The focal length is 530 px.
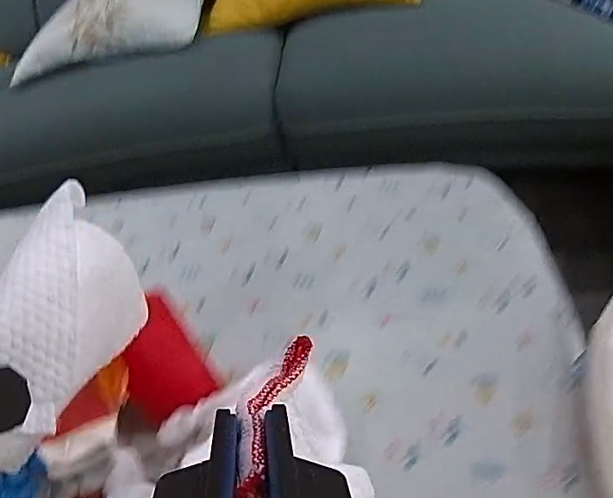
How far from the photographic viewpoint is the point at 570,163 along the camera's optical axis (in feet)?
2.986

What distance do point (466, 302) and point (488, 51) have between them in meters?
0.602

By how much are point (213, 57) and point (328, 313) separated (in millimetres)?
692

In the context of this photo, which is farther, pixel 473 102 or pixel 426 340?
pixel 473 102

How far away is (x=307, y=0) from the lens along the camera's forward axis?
957 millimetres

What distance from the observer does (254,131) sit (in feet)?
2.901

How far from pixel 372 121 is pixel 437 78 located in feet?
0.425

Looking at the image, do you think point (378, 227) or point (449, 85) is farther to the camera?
point (449, 85)

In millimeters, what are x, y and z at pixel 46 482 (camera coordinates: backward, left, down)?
(-303, 172, 155)

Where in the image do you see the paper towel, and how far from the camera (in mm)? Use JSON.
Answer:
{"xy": [60, 302], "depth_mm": 157}

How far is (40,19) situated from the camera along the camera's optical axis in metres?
1.288

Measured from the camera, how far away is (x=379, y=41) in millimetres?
857

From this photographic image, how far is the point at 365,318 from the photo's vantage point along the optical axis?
1.233 ft

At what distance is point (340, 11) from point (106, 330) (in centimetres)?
93.4

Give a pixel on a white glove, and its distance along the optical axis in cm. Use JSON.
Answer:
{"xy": [319, 419], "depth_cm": 29.5}

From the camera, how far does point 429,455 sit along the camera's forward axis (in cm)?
29.1

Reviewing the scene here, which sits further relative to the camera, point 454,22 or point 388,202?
point 454,22

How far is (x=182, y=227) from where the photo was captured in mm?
486

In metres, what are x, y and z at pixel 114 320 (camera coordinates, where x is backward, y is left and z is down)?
(-0.176, 0.066, 0.024)
